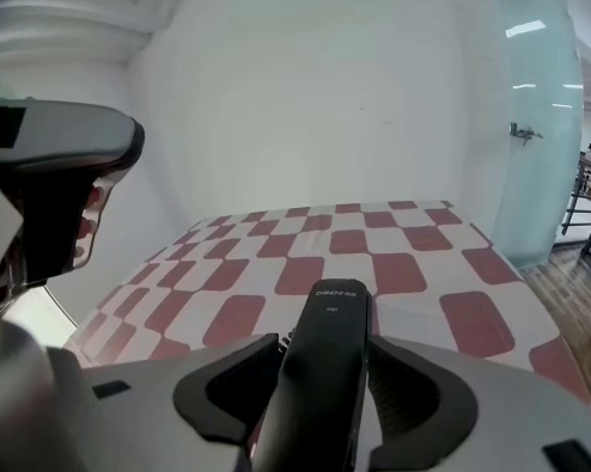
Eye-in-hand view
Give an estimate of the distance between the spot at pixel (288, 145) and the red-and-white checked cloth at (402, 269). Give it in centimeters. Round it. Approximately 93 cm.
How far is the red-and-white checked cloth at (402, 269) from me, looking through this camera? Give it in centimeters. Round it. About 22 cm from the camera.
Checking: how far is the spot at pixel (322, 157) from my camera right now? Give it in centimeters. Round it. The spot at pixel (322, 157) sits about 94 cm away.
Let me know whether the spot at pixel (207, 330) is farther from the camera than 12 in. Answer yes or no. no
